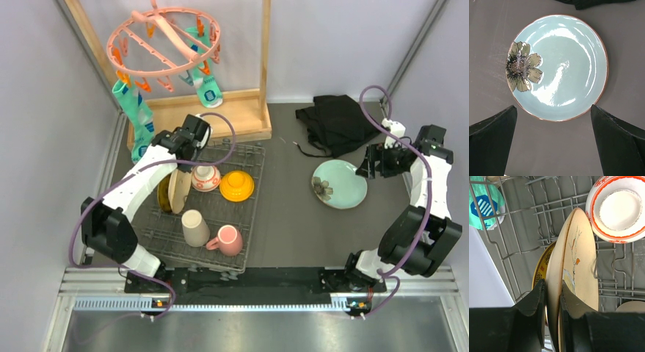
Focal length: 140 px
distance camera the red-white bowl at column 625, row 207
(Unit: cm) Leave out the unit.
17
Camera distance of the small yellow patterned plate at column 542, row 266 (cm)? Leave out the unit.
21
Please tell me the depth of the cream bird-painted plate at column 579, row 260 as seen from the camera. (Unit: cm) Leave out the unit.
22
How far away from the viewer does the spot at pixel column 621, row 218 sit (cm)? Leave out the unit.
18
